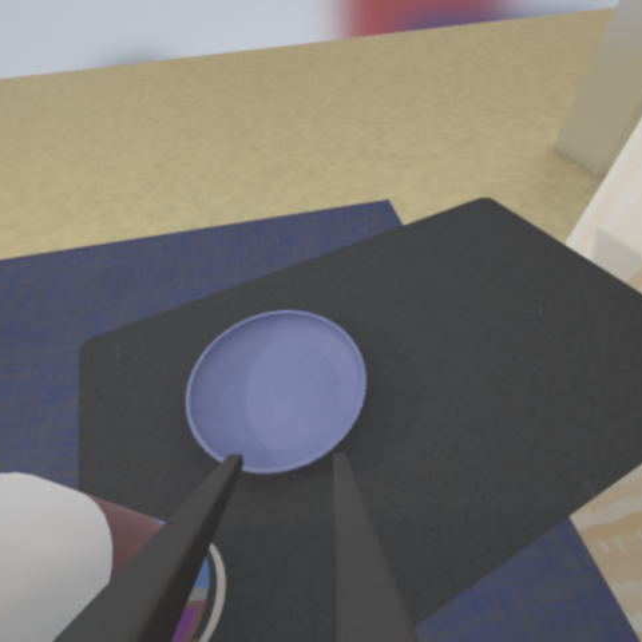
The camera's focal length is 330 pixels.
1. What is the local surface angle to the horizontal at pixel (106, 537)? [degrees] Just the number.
89
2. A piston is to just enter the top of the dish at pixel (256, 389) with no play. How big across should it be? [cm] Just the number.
13
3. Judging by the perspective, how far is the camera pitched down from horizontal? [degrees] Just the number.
51
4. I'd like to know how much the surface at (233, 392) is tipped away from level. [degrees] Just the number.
0
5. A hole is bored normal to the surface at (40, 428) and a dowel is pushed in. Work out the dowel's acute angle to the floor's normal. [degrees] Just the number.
0
